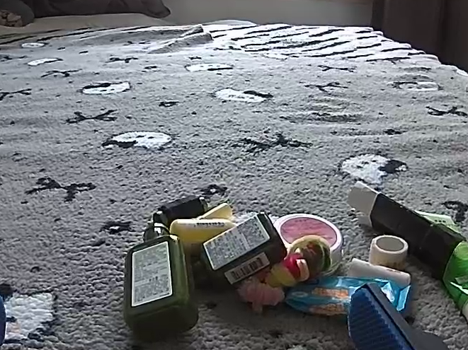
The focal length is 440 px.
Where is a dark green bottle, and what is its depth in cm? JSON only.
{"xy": [161, 307], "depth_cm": 28.2}
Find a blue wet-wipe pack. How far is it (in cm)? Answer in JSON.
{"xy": [326, 295], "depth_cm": 31.2}
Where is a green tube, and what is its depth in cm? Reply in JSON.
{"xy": [463, 279], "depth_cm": 30.1}
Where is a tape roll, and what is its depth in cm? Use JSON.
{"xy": [389, 250], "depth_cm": 35.4}
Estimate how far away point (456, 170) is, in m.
0.506
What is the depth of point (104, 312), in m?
0.322
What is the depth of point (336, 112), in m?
0.691
